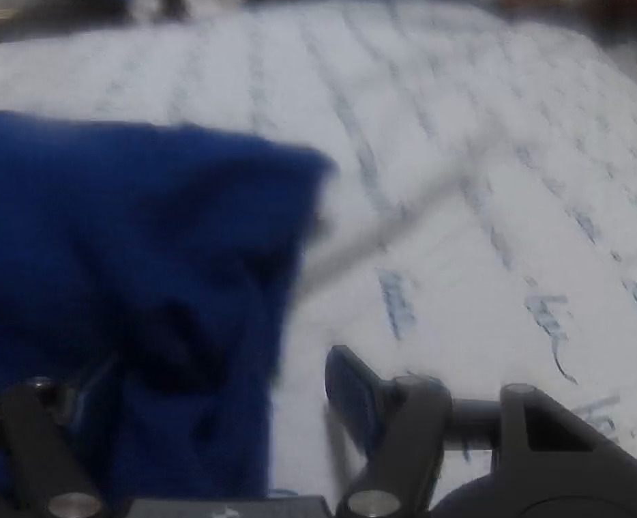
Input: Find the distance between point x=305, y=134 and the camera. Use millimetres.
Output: It's 340mm away.
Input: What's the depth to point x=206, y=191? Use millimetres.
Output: 184mm or so.
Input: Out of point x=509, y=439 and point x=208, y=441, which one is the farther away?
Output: Point x=208, y=441 is farther.
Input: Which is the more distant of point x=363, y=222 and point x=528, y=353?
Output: Point x=363, y=222 is the more distant one.
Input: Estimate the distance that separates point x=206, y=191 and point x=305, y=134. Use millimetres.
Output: It's about 170mm.
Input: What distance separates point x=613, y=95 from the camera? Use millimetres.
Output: Roughly 488mm.
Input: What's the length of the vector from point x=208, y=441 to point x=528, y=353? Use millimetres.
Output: 129mm or so.
